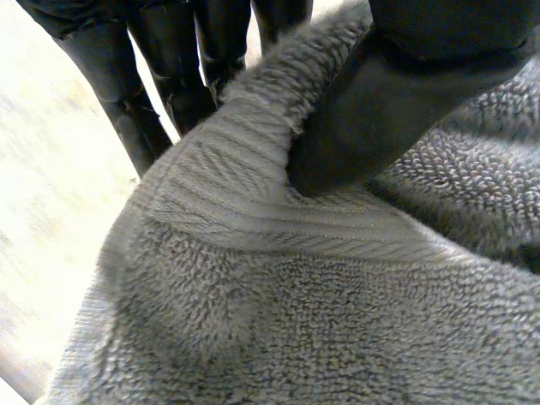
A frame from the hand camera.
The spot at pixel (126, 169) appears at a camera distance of 0.531 metres.
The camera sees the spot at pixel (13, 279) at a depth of 0.485 metres.
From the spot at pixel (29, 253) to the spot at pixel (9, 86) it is 0.238 metres.
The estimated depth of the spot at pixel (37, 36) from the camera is 0.473 metres.
